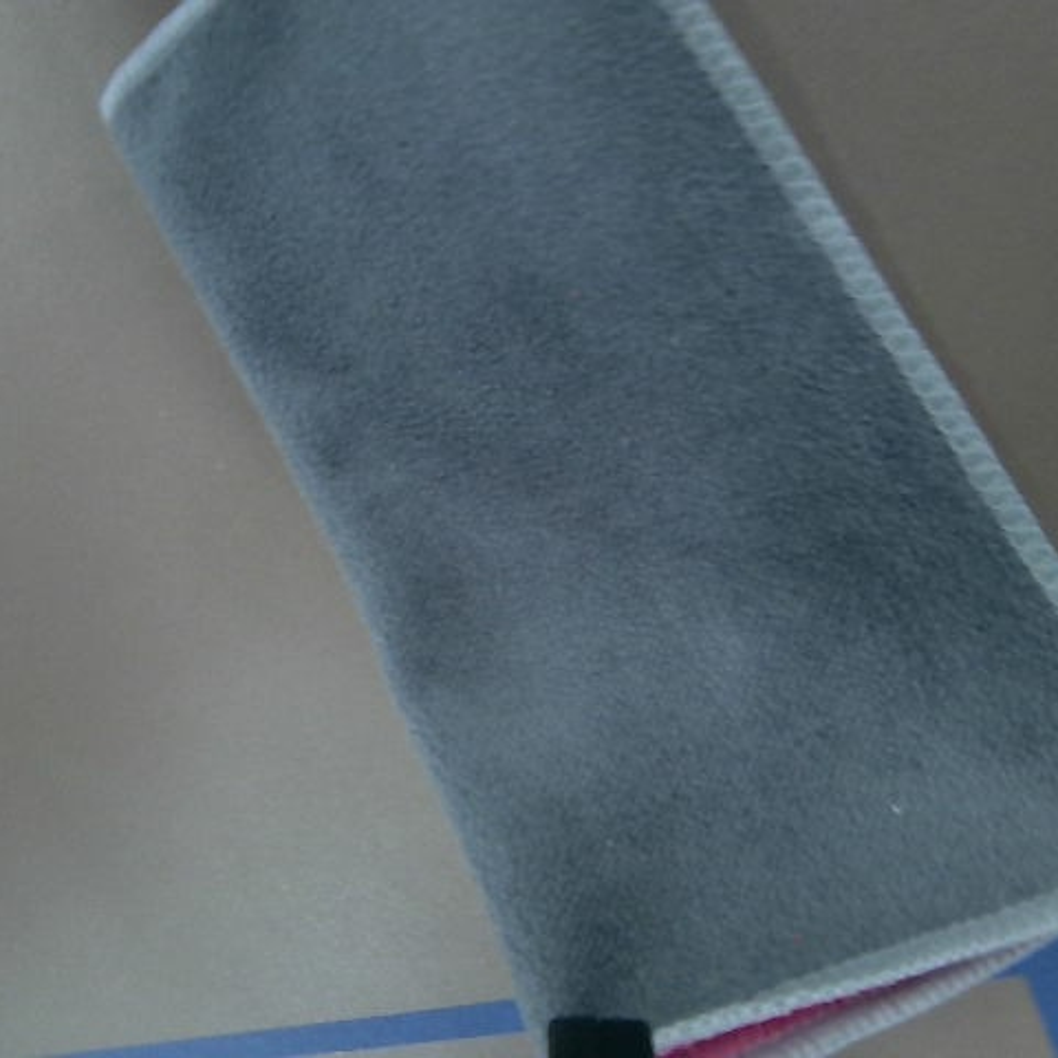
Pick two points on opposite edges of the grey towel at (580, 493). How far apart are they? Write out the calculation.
Physical size ≈ 13.8 cm
Edge pixels: (357, 598), (918, 336)
Size in pixels = √((918 − 357)² + (598 − 336)²) = 619 px
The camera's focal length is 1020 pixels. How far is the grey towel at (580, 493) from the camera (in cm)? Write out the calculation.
Distance from the camera = focal length × physical size ÷ size in pixels = 1020 × 13.8 ÷ 619 = 22.7 cm
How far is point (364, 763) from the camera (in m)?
0.265
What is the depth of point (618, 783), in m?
0.220
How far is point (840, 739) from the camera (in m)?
0.204
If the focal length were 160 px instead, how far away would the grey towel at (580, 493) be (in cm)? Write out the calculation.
Distance from the camera = focal length × physical size ÷ size in pixels = 160 × 13.8 ÷ 619 = 3.6 cm
